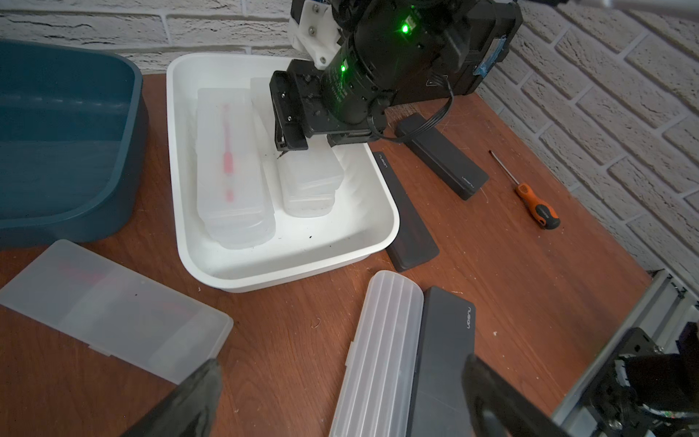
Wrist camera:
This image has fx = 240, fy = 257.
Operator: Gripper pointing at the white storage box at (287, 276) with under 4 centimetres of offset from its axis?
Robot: Nope.
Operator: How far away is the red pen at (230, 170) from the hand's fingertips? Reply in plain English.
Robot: About 26.9 centimetres straight-line.
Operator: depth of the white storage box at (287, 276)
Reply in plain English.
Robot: 24.1 centimetres or so.
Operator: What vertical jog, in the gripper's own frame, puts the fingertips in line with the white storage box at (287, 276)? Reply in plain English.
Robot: Go 6.3 centimetres down.
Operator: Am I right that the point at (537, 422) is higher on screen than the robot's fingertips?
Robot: Nope.
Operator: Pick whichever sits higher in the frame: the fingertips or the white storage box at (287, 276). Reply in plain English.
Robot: In the frame, the white storage box at (287, 276) appears higher than the fingertips.
